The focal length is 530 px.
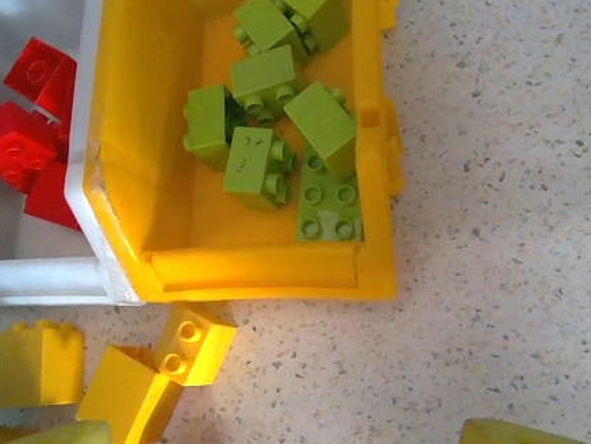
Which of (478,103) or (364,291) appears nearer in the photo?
(364,291)

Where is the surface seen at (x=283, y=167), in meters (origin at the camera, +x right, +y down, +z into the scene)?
(-0.006, -0.026, 0.259)

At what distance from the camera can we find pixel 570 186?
23.5 cm

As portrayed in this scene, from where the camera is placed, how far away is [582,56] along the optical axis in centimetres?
24.8

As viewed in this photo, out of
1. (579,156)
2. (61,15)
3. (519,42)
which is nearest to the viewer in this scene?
(579,156)

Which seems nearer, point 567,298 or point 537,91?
point 567,298

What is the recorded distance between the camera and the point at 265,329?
0.846 ft

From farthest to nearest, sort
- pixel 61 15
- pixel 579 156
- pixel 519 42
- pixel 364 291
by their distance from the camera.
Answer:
pixel 61 15 → pixel 519 42 → pixel 579 156 → pixel 364 291

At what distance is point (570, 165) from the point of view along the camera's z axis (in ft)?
0.777

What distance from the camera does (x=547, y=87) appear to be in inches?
9.79

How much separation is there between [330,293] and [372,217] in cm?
4.4

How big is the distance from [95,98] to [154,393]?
13.4 cm

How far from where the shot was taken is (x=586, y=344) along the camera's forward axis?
0.217m

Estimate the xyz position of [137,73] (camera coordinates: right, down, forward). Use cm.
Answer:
(-7.1, -6.7, 23.9)

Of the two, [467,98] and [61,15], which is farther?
[61,15]

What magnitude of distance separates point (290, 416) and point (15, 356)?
0.468 feet

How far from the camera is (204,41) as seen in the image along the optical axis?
0.306 metres

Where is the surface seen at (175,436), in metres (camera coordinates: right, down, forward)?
(-0.060, 0.107, 0.257)

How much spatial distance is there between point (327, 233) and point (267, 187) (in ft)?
0.116

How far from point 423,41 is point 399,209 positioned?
0.288 ft

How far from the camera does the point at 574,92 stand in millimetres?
244

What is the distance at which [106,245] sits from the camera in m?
0.228

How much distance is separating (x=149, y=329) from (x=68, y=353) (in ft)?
0.147
